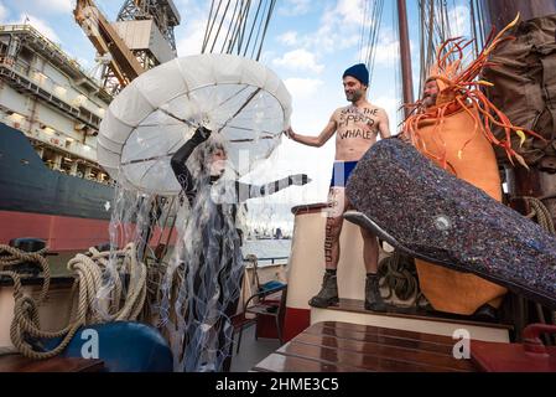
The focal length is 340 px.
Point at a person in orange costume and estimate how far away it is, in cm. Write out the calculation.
Position in the image: (463, 158)
Edges: (458, 41), (463, 314)
Apparent size = sqrt((463 - 458)^2 + (314 - 41)^2) = 273 px
True size ≈ 174.3 cm
Depth = focal length * true size / apparent size = 340 * 174.3 / 273 = 217.1 cm
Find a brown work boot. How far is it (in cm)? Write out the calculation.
Position in the image: (374, 294)
Edges: (370, 274), (377, 310)
Apparent size = sqrt((377 - 370)^2 + (310 - 274)^2) = 37 px
True size ≈ 23.8 cm
Depth = focal length * true size / apparent size = 340 * 23.8 / 37 = 218.7 cm
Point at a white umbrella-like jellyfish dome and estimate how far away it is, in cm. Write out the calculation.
Position in the image: (204, 223)
Edges: (175, 367), (199, 55)
Apparent size = sqrt((199 - 175)^2 + (367 - 55)^2) = 313 px
True size ≈ 227.5 cm
Depth = focal length * true size / apparent size = 340 * 227.5 / 313 = 247.1 cm
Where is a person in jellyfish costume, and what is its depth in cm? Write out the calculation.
Position in the image: (208, 253)
Edges: (196, 370), (218, 134)
Apparent size = sqrt((218 - 196)^2 + (370 - 134)^2) = 237 px
True size ≈ 169.8 cm
Depth = focal length * true size / apparent size = 340 * 169.8 / 237 = 243.6 cm
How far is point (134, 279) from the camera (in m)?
2.456
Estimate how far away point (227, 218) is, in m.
2.528
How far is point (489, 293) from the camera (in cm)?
189.8
